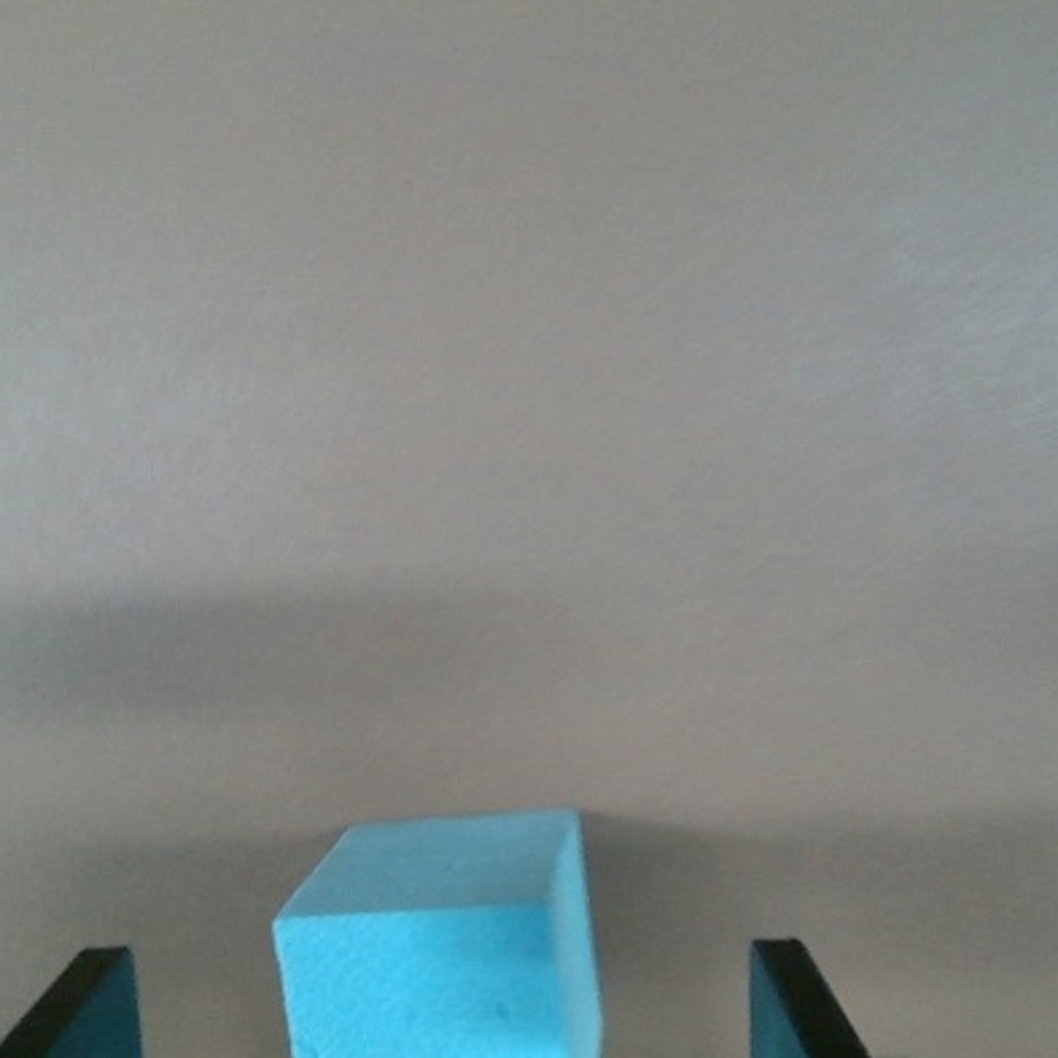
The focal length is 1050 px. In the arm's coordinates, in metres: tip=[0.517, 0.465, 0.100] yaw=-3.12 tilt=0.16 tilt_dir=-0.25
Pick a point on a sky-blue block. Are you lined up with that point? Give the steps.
Sky-blue block: at (434, 948)
Spot straight below the gripper: (530, 780)
Gap right in the picture ≈ -0.012 m
Gap up in the picture ≈ -0.018 m
Picture right, in the arm's axes = (cos(yaw), sin(yaw)) = (cos(-3.12), sin(-3.12)) = (-1.000, -0.022)
Picture up, in the arm's axes = (-sin(yaw), cos(yaw)) = (0.022, -1.000)
Move = gap right × picture right + gap up × picture up = -0.012 × (-1.000, -0.022) + (-0.018) × (0.022, -1.000) = (0.012, 0.018) m
Goal = tip + move = (0.517, 0.465) + (0.012, 0.018) = (0.529, 0.483) m
Distance to move = √(0.012² + 0.018²) = 0.022 m
Lined up (within 0.02 m)? 0.022 ≥ 0.02, so no
